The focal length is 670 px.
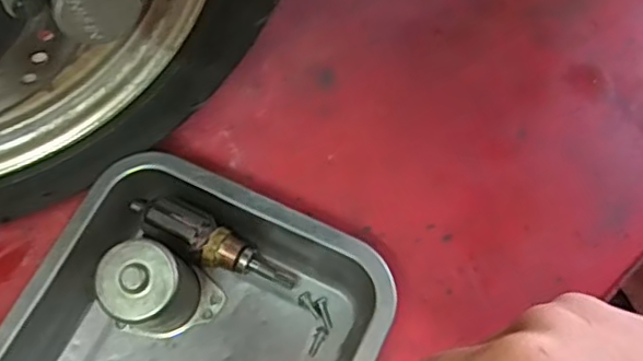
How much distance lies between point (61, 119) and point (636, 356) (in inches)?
13.39

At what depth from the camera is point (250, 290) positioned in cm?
45.1

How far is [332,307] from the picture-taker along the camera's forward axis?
44.1 centimetres

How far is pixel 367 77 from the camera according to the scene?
1.666ft

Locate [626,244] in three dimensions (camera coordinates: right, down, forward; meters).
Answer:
(0.205, 0.043, 0.454)

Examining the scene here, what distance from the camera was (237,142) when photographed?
497mm

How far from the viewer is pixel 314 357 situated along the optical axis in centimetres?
42.9

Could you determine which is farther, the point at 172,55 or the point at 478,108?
the point at 478,108

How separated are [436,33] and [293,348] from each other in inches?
10.30

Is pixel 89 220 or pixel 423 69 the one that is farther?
pixel 423 69

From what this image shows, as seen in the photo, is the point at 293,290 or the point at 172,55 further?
the point at 293,290

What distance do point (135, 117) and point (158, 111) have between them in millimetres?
15

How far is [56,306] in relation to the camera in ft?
1.443

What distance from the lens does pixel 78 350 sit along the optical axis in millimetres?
440

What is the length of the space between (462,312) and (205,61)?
0.761 feet

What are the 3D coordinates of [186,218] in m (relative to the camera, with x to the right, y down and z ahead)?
(-0.088, 0.025, 0.438)

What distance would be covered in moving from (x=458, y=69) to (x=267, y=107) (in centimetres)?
14.7

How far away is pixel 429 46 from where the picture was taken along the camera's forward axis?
20.35 inches

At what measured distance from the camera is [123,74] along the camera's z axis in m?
0.407

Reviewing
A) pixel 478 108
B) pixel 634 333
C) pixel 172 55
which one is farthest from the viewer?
pixel 478 108

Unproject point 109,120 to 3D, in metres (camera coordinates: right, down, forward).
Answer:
(-0.132, -0.037, 0.421)

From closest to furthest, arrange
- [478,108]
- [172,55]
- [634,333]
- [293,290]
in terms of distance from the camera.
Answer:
[634,333] → [172,55] → [293,290] → [478,108]

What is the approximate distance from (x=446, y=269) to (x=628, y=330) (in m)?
0.241
